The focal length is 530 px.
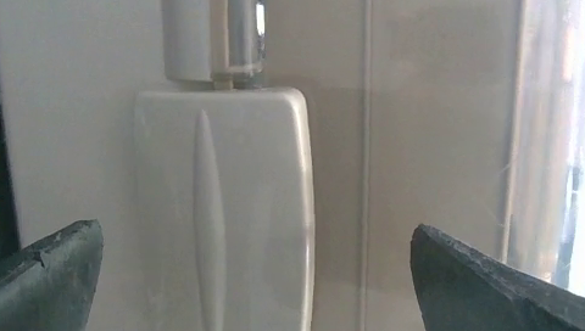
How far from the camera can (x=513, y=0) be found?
0.492 feet

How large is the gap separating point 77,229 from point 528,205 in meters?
0.13

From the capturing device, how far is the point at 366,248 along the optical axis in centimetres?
17.4

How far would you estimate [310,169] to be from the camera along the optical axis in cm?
15.3

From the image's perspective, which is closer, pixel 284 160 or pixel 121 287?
pixel 284 160

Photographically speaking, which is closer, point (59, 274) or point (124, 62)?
point (59, 274)

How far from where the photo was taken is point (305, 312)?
15.7 cm

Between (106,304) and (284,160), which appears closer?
(284,160)

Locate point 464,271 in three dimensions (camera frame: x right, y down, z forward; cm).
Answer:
(3.7, 2.3, 11.7)

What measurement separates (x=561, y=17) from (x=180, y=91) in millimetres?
111

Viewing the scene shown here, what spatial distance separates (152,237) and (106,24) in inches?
2.71

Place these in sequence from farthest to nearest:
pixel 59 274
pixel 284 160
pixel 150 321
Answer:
pixel 150 321
pixel 284 160
pixel 59 274

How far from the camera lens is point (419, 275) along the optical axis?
0.488 feet

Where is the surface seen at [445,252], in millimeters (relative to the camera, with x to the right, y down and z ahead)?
(36, 21, 128)

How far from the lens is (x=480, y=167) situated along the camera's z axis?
16.2 centimetres

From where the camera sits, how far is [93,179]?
174mm

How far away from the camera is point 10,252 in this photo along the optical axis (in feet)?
0.71

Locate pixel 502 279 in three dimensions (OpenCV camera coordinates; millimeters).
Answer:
(40, 22, 102)

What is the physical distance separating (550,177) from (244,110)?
3.68 inches

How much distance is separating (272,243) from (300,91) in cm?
4.5

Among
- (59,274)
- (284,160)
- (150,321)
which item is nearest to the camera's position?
(59,274)

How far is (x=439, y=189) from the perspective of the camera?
0.17 m
